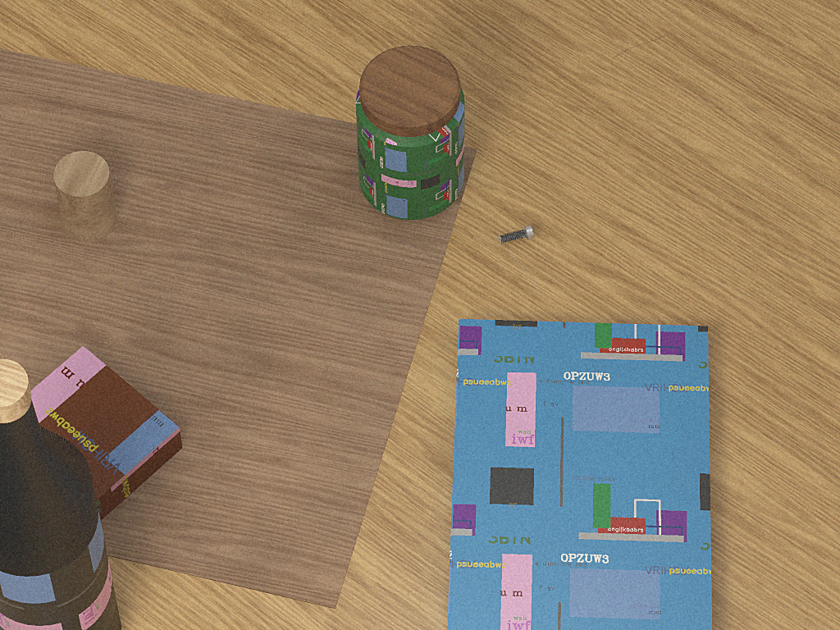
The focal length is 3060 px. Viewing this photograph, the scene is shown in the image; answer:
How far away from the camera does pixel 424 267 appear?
80.00 inches

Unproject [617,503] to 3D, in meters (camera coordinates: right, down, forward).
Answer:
(0.124, 0.118, 1.920)

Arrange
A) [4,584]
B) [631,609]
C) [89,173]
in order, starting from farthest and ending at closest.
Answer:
[89,173], [631,609], [4,584]

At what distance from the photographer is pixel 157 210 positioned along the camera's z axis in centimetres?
205.8

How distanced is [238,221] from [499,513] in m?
0.288

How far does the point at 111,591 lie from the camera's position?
183.5 cm

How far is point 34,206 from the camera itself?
206.1cm

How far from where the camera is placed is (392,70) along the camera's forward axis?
78.03 inches

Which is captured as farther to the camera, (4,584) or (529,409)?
(529,409)

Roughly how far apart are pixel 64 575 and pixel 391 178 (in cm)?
39.4

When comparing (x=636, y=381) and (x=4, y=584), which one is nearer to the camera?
(x=4, y=584)

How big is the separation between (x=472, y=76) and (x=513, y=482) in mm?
330

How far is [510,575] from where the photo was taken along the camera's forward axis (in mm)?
1893

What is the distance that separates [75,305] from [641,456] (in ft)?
1.274

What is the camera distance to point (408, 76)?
6.494ft

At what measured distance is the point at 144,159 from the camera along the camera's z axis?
208.0 cm

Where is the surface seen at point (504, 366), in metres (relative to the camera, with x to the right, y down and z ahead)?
(0.055, 0.033, 1.974)
